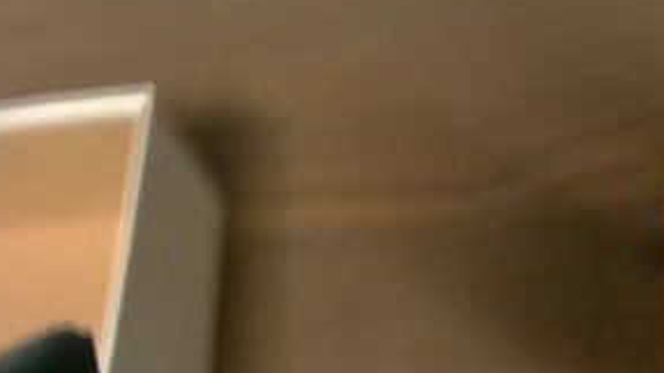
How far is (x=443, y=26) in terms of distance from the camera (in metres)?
0.44

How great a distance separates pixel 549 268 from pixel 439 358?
2.70 inches

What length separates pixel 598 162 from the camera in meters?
0.38

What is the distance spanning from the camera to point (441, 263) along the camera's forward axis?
14.61 inches

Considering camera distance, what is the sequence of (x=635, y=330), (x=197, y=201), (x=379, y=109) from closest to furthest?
(x=635, y=330), (x=197, y=201), (x=379, y=109)

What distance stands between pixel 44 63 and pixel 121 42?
0.155 ft

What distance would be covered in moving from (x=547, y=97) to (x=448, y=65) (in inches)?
2.40

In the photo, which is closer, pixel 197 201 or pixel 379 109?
pixel 197 201

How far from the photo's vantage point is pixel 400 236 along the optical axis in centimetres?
38.3

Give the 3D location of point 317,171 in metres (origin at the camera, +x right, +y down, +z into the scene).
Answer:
(-0.007, -0.009, 0.411)

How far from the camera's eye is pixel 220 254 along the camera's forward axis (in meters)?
0.40

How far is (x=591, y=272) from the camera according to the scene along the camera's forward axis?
1.157 feet

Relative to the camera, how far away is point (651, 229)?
1.167ft

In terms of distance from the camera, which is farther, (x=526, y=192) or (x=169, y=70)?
(x=169, y=70)

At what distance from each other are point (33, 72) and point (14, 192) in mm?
116

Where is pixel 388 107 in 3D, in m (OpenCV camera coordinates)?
(0.033, -0.045, 0.422)

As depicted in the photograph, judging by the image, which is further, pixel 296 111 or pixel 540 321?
pixel 296 111

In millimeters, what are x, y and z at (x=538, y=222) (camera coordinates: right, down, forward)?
(105, 18, 371)

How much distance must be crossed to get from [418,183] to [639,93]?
13.3 cm

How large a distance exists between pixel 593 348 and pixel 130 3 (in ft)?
1.16

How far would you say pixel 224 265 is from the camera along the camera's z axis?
395 millimetres

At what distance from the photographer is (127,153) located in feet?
1.20

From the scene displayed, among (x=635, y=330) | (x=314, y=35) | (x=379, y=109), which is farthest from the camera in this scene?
(x=314, y=35)
